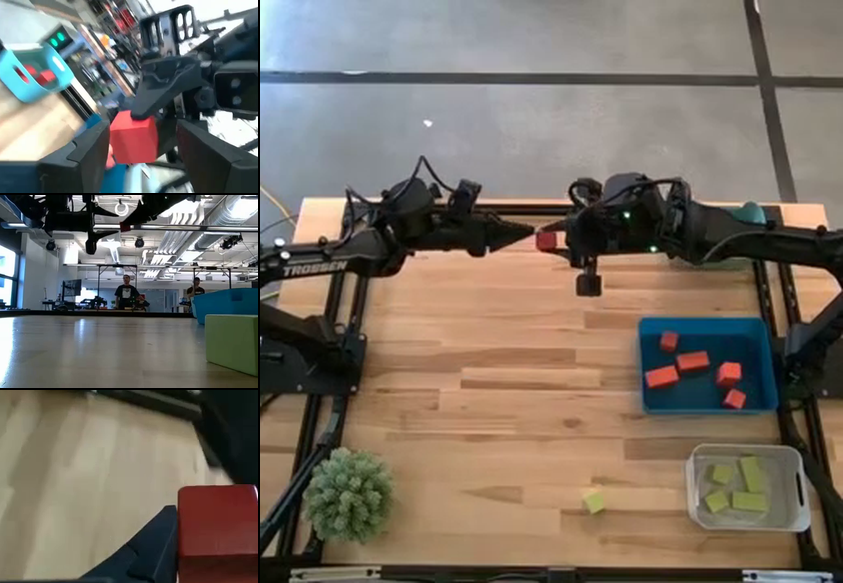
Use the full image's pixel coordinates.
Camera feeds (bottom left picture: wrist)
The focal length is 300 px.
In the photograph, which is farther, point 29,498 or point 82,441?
point 82,441

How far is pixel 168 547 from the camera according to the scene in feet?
0.262

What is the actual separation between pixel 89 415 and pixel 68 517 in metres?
0.197

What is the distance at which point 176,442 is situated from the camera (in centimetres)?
54.2

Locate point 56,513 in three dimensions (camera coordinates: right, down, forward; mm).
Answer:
(-89, 33, 414)

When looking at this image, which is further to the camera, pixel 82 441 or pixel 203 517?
pixel 82 441

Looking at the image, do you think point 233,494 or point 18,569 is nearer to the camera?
point 233,494

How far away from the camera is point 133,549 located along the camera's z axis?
0.075 metres

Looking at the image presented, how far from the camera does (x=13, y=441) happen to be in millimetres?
462

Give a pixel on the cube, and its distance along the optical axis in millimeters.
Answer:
(223,542), 88 millimeters

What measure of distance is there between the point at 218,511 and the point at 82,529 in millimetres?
328

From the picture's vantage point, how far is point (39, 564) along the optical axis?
1.224ft

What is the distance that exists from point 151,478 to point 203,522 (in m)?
0.389

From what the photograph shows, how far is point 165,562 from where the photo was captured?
78 mm

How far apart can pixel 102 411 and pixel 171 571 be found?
48.1 centimetres

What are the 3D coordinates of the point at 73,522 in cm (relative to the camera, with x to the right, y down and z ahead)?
(-6.8, 4.5, 41.1)

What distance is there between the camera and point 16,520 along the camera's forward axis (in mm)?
397

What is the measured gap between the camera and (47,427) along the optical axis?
49.2cm
